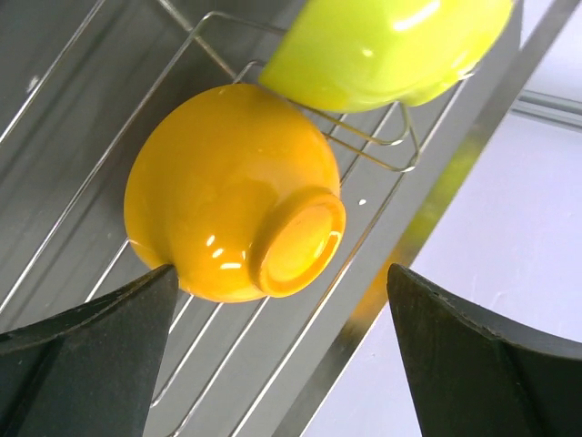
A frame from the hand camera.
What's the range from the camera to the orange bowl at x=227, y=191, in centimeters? 13.6 cm
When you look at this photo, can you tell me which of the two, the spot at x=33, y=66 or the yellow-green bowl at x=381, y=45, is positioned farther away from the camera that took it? the spot at x=33, y=66
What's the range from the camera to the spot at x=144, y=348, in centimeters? 11.3 cm
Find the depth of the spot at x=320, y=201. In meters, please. 0.151 m
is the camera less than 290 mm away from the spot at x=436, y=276 no
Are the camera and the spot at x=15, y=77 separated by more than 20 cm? no
